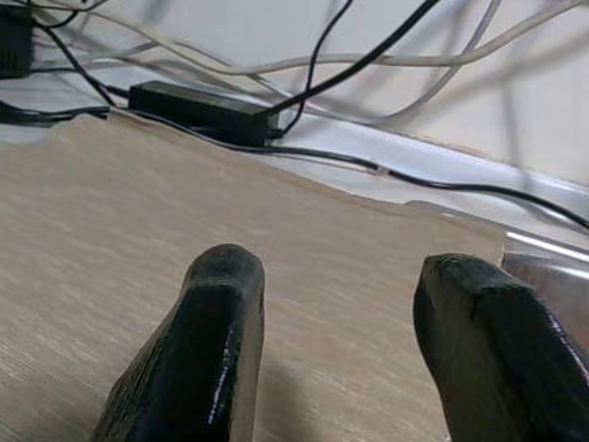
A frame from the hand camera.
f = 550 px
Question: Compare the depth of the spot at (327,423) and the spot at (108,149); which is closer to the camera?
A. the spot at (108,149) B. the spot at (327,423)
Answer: B. the spot at (327,423)

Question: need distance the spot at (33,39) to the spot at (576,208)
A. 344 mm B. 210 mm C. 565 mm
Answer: C. 565 mm

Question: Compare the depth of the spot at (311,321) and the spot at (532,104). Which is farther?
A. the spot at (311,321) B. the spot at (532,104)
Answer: B. the spot at (532,104)

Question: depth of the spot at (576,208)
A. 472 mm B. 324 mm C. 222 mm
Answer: A. 472 mm

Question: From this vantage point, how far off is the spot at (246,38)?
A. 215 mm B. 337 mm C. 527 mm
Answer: C. 527 mm

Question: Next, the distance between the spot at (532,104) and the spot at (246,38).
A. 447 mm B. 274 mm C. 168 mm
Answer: B. 274 mm

